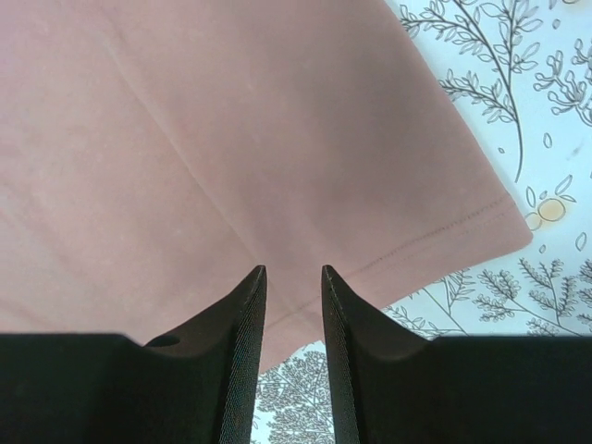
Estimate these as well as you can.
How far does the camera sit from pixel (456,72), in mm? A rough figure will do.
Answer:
159 millimeters.
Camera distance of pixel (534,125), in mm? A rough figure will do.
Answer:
163 millimeters.
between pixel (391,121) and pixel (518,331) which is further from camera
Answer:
Pixel (518,331).
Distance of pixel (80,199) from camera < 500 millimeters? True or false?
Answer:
True.
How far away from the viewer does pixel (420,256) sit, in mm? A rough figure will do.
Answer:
199 millimeters.
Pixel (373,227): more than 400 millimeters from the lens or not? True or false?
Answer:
False.
